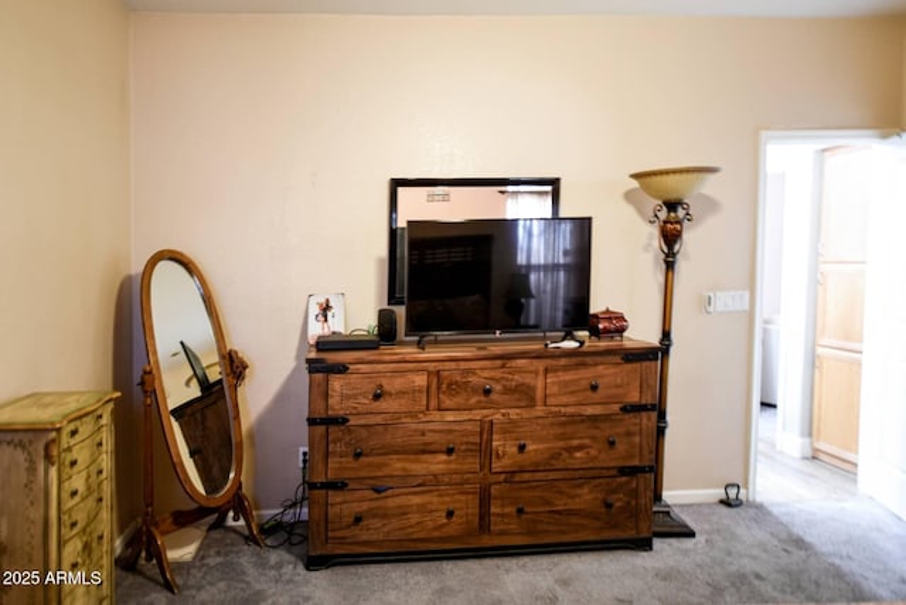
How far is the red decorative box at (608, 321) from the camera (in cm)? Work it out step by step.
Edges: (588, 323), (628, 323)
Actual size ≈ 20.2 cm
Apparent size = 628 - 588 = 40 px
Focal length ≈ 520 px
Distance = focal length × actual size / apparent size = 520 × 20.2 / 40 = 262.6 cm
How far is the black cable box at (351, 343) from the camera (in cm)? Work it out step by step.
Edges: (314, 343), (379, 341)
Actual size ≈ 29.3 cm
Apparent size = √((379 - 314)² + (343 - 341)²) = 65 px
Distance = focal length × actual size / apparent size = 520 × 29.3 / 65 = 234.4 cm
